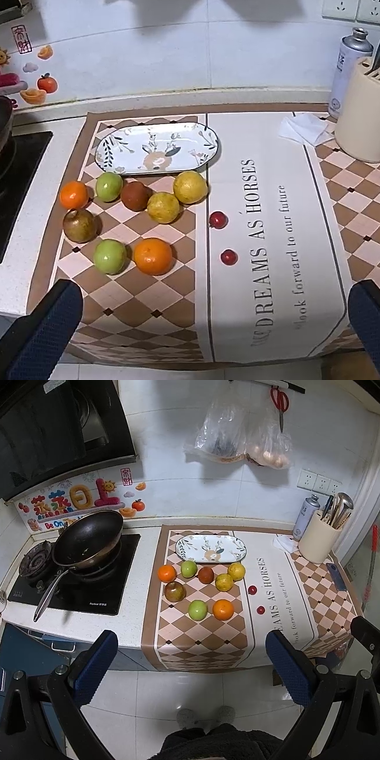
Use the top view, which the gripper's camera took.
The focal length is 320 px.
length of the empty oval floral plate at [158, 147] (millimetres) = 283
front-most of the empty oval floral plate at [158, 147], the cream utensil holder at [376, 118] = cream utensil holder
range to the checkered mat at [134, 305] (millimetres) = 487
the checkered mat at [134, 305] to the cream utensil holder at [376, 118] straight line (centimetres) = 58
